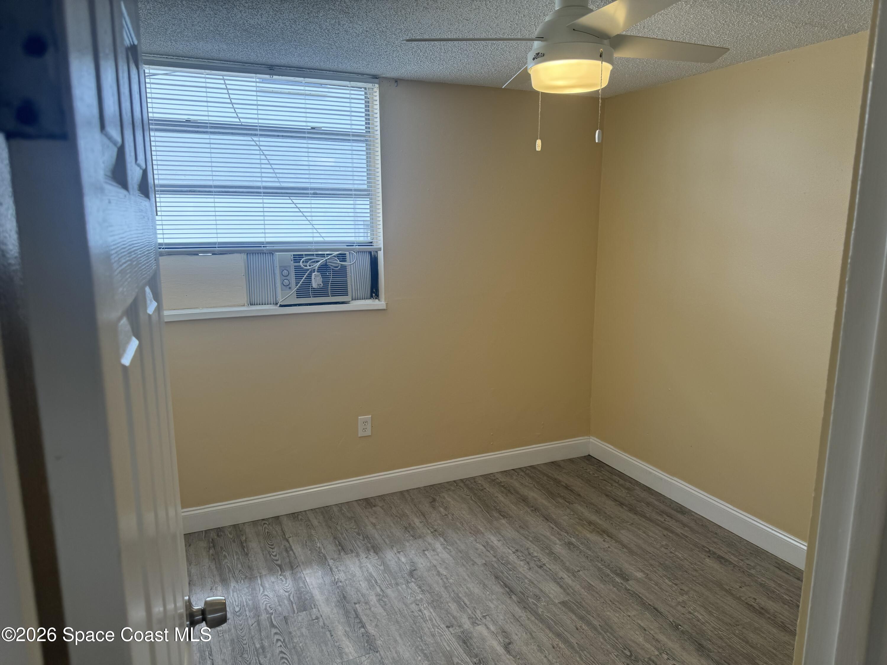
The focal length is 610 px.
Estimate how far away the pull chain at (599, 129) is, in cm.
199.3
